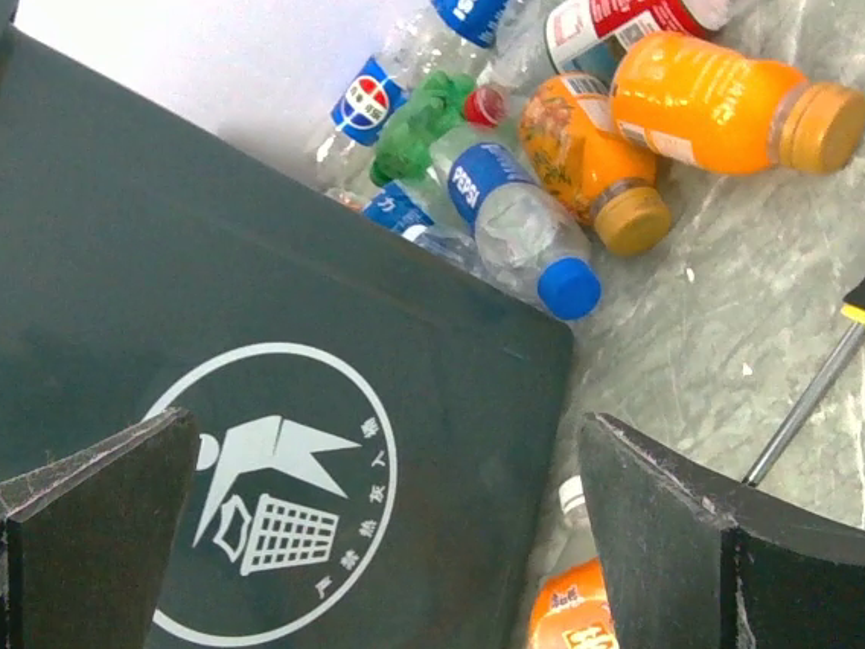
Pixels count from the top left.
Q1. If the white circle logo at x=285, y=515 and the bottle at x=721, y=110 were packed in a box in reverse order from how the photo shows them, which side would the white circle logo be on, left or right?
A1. Right.

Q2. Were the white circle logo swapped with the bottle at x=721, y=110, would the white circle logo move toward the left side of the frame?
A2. No.

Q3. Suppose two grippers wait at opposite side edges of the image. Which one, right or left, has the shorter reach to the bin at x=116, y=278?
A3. Left.

